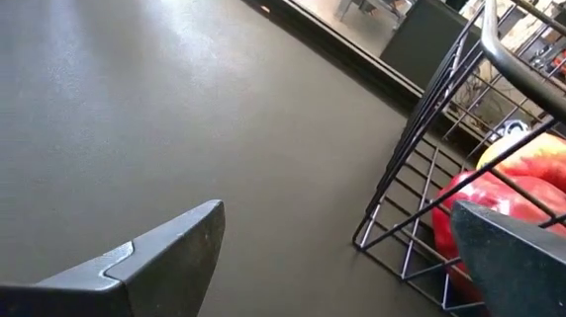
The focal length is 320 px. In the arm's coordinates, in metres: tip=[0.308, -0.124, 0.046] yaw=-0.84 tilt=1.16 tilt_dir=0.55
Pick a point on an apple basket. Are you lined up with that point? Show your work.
Apple basket: at (516, 144)
Spot straight below the gripper: (286, 285)
Offset right in the image ≈ 0.036 m
Offset up in the image ≈ 0.009 m
Image right, in the arm's axes = (cos(yaw), sin(yaw)) = (cos(-0.84), sin(-0.84)) = (0.667, -0.745)
Image up, in the arm's axes = (-sin(yaw), cos(yaw)) = (0.745, 0.667)
Move = offset right × image right + offset up × image up = 0.036 × (0.667, -0.745) + 0.009 × (0.745, 0.667) = (0.031, -0.021) m
Target = tip + move = (0.308, -0.124) + (0.031, -0.021) = (0.339, -0.145) m
Distance to move = √(0.031² + (-0.021)²) = 0.037 m
Lined up (within 0.02 m)? 0.037 ≥ 0.02, so no
